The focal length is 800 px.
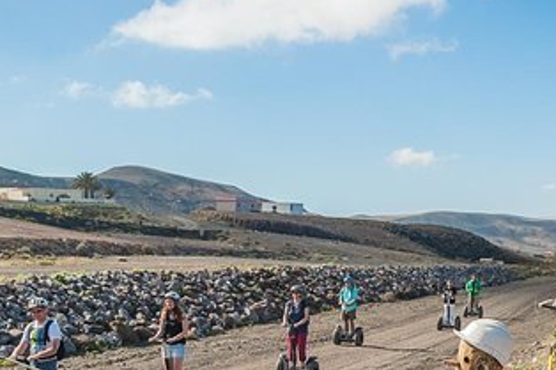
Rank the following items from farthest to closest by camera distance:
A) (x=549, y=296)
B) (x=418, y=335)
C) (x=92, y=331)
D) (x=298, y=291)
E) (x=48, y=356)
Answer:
(x=549, y=296), (x=418, y=335), (x=92, y=331), (x=298, y=291), (x=48, y=356)

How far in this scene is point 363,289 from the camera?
46933 mm

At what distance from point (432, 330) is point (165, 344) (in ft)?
62.0

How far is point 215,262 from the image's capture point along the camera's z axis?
183 feet

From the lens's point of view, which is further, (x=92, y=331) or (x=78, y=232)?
(x=78, y=232)

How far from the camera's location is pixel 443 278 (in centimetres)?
6437

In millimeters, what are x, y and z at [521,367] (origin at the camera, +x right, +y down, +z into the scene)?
(5968, 4492, 19606)

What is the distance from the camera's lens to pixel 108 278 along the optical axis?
104ft

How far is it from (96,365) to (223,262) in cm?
3773

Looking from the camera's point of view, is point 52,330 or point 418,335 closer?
point 52,330

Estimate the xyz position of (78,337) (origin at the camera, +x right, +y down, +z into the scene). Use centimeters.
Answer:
(-565, 431, 2212)

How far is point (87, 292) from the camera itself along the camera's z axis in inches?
1082

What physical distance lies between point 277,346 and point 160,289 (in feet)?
28.8

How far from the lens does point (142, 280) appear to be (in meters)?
32.6

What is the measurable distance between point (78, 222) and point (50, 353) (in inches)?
2677

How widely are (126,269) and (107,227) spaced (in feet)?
126

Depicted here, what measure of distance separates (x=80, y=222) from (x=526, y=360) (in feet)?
200

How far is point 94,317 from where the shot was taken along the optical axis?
24182 millimetres

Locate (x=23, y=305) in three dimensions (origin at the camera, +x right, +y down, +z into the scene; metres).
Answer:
(-7.77, 3.68, 23.87)

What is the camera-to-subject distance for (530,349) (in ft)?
83.7

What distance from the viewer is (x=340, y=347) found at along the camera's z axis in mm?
24427

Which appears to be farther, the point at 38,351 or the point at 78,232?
the point at 78,232

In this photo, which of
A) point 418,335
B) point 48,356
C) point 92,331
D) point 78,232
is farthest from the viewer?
point 78,232
